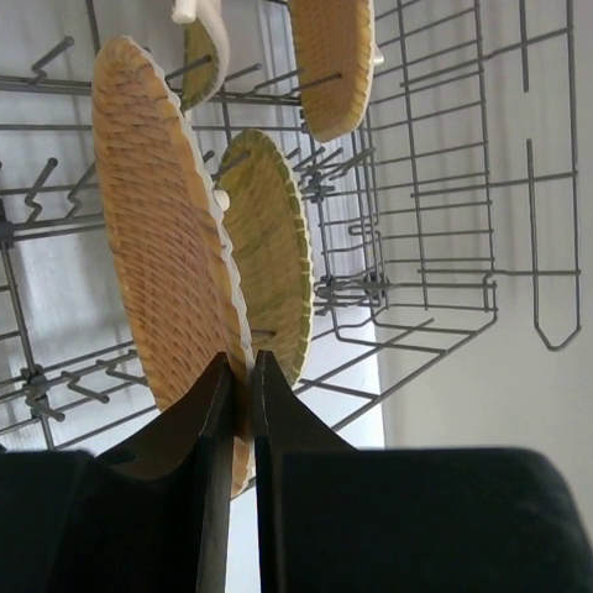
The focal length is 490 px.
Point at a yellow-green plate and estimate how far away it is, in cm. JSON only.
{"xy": [268, 236], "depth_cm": 32.5}
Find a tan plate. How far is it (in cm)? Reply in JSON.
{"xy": [334, 62], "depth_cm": 34.6}
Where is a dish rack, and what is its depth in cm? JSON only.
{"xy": [447, 185], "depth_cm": 52.0}
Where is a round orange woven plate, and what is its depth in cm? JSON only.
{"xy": [171, 236], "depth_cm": 18.4}
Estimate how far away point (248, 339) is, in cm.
13.3
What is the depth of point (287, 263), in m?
0.296
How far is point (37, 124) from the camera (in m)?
0.334
